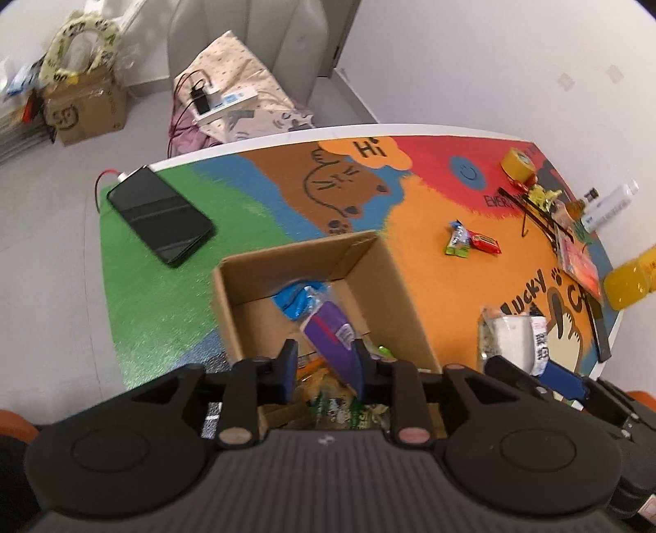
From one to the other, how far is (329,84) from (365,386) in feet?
7.257

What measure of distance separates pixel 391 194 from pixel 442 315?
20.0cm

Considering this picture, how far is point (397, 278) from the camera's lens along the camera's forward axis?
275 mm

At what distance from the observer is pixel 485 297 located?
423 mm

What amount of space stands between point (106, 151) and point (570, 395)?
1793mm

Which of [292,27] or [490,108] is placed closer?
[292,27]

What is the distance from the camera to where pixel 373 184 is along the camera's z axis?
45.7cm

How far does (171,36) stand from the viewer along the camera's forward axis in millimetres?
558

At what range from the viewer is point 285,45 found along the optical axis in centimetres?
73.9

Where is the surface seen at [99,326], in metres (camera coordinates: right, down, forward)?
(-0.812, 0.190, 0.873)

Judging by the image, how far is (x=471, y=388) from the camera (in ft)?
0.285

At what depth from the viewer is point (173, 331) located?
29.2 cm

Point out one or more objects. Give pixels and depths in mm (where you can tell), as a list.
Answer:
- yellow bottle (632, 279)
- blue packet (295, 301): 308 mm
- cardboard box (394, 283): 280 mm
- black hanger (533, 209)
- black phone (160, 215): 331 mm
- red packet (580, 267): 526 mm

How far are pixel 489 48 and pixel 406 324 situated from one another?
1233 mm

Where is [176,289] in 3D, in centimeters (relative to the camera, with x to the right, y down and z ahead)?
(-16.4, 1.7, 31.2)

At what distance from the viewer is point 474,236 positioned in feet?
1.477

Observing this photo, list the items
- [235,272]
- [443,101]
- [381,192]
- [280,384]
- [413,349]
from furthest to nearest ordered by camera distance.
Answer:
[443,101] → [381,192] → [413,349] → [235,272] → [280,384]

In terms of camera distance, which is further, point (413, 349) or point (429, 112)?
point (429, 112)
